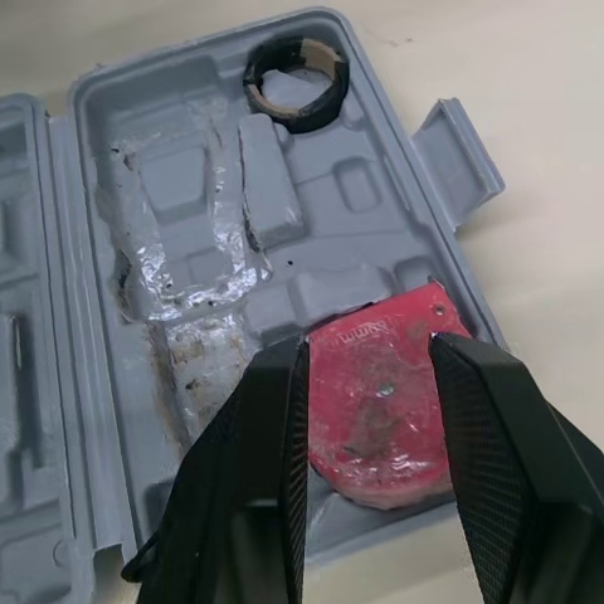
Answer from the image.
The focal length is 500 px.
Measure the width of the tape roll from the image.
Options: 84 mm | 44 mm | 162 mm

44 mm

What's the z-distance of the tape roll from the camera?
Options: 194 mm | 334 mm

194 mm

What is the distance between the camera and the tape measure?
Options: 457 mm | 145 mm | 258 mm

145 mm

